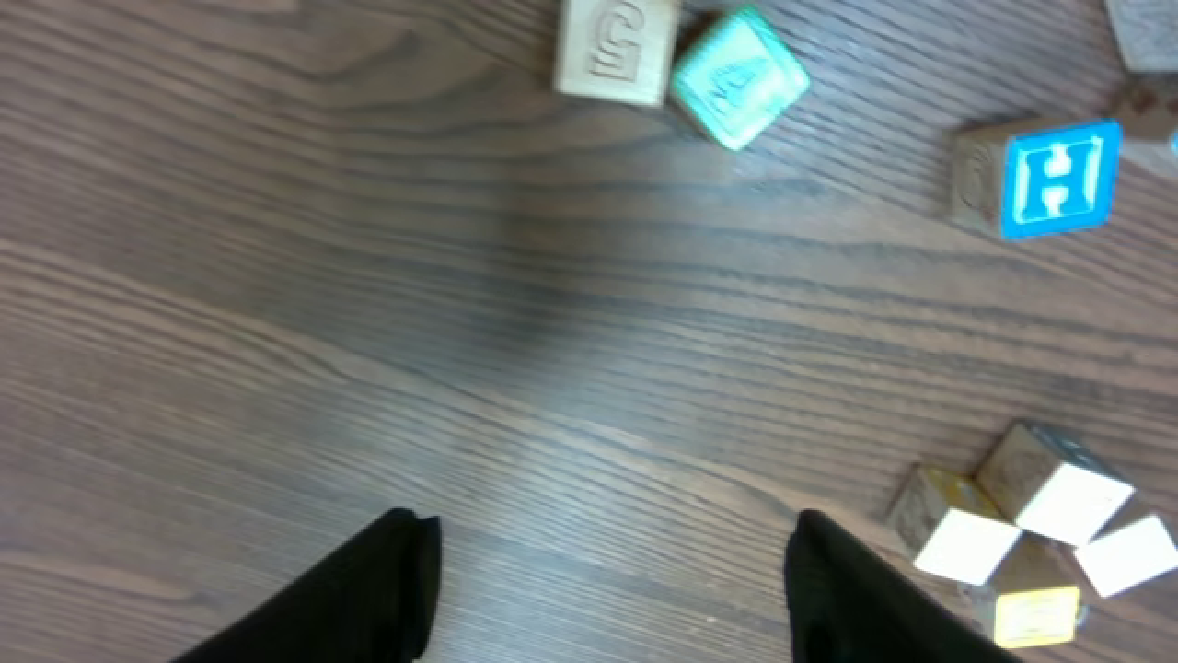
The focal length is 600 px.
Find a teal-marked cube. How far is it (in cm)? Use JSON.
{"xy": [739, 80], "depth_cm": 17.1}
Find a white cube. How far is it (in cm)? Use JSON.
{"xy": [1057, 490], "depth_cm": 21.7}
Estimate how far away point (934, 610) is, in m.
0.06
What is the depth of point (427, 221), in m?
0.22
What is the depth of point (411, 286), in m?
0.23
